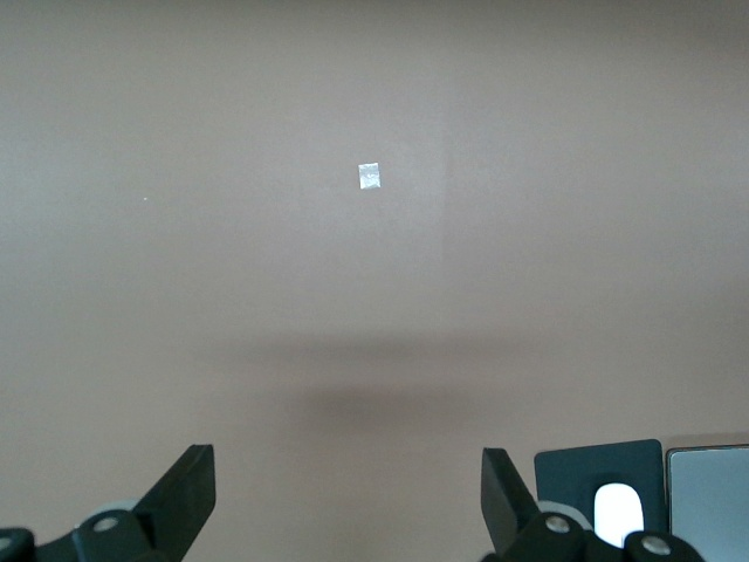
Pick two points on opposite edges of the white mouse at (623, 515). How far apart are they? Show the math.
True size ≈ 6.0 cm
Edge pixels: (595, 515), (643, 515)
Size in pixels = 643 − 595 = 48 px
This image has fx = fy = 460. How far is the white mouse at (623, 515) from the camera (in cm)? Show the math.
Depth = focal length × true size ÷ size in pixels = 460 × 6.0 ÷ 48 = 57.5 cm
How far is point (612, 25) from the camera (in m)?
0.525
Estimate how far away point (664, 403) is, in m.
0.567
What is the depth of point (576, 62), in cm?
53.0
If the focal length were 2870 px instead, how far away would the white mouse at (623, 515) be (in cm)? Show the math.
Depth = focal length × true size ÷ size in pixels = 2870 × 6.0 ÷ 48 = 358.8 cm
